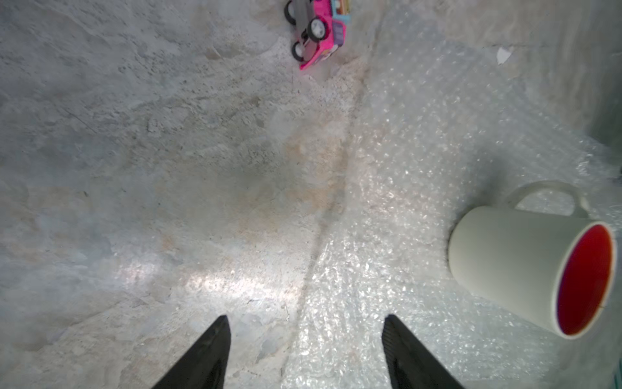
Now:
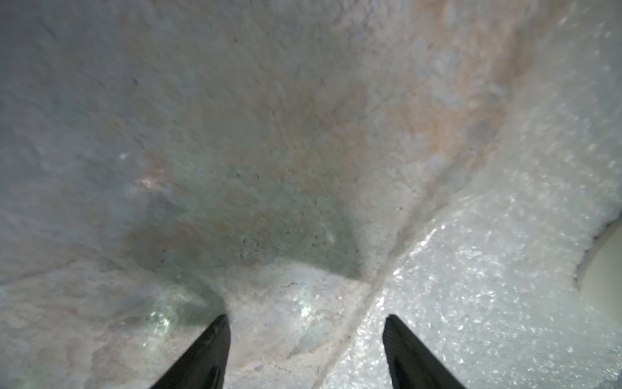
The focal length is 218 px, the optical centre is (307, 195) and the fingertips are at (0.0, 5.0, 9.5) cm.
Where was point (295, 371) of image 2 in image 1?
[264, 374]
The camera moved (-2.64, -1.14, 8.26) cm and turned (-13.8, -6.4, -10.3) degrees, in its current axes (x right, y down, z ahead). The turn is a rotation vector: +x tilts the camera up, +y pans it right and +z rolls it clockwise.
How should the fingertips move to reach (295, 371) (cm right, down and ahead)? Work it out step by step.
Match in image 1: (264, 374)
Lens distortion: small
Corrected for the turn = (264, 374) rotated by (13.8, 6.4, 10.3) degrees = (271, 291)
Disparity in y = 291 - 371 = -80 px
Pixels from centre = 291 - 195 = 96 px
Depth = (focal length * move down - pixels from centre * move ahead) / disparity = (218 * (-1.14) - 96 * 8.26) / (-80) = (-248.52 - 792.96) / (-80) = -1041.48 / (-80) = 13.0 cm
Right of the camera: about -0.7 cm
Down from the camera: about 9.8 cm
From the fingertips = (right, down, depth) - fingertips = (-0.7, 9.8, 13.0) - (0.0, 5.0, 9.5) = (-0.7, 4.8, 3.5) cm
If I closed now, would that point be between the fingertips? no
